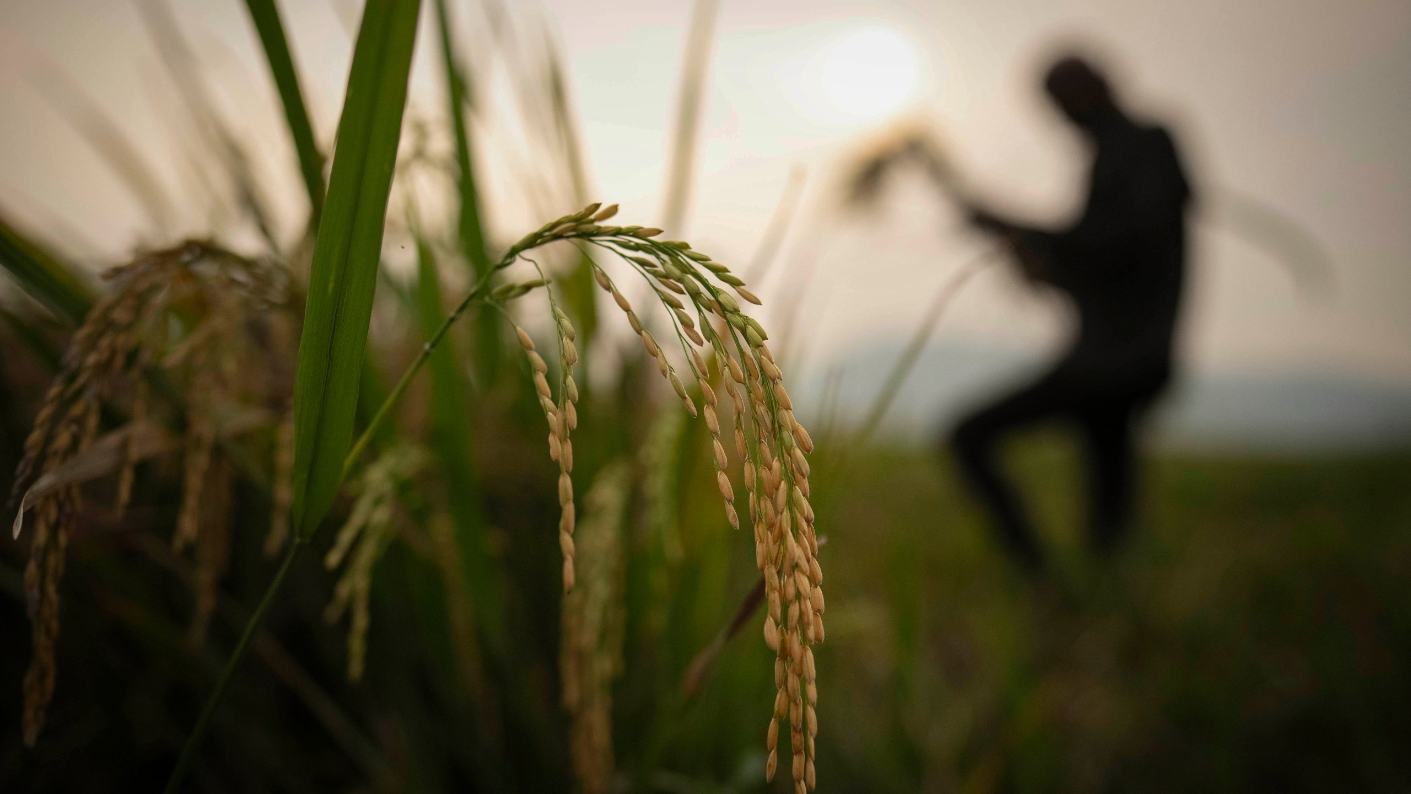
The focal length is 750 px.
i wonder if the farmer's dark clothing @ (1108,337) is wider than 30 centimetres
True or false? true
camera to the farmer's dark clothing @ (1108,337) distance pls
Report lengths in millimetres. around 2133 millimetres
